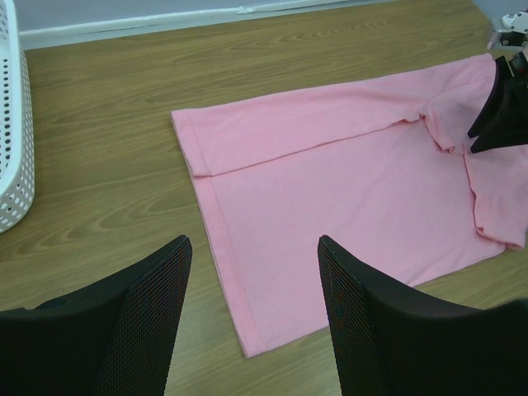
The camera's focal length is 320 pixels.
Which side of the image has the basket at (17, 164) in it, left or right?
left

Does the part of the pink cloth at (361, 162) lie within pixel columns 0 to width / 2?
no

